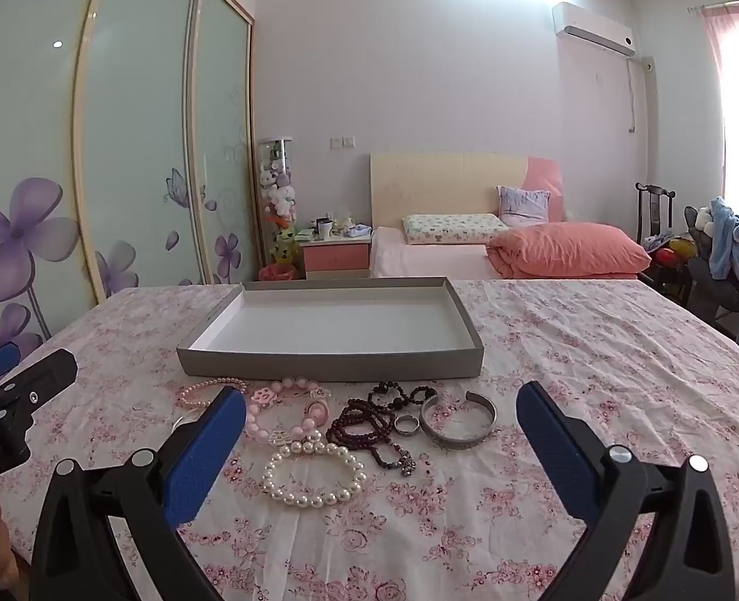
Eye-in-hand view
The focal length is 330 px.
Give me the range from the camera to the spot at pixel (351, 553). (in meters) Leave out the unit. 0.15
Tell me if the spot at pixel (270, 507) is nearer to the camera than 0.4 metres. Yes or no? yes
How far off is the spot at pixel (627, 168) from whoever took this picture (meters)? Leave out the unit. 2.08
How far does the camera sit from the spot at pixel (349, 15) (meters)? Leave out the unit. 1.75
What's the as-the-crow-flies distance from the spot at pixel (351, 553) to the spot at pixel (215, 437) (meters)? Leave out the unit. 0.14
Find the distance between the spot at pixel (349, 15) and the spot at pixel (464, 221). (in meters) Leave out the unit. 1.83
